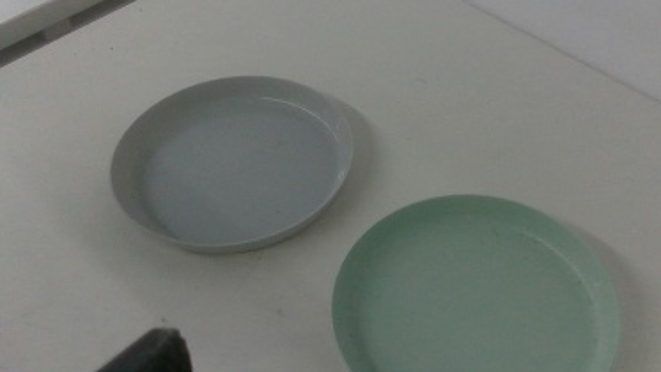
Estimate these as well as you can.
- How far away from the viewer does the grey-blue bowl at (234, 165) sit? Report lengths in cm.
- 64.1 cm
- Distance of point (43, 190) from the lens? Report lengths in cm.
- 64.4 cm
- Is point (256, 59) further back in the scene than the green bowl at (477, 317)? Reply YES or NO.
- YES
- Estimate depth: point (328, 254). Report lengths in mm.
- 578 mm
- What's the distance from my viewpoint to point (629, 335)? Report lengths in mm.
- 515 mm
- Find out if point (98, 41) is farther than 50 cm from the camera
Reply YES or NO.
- YES
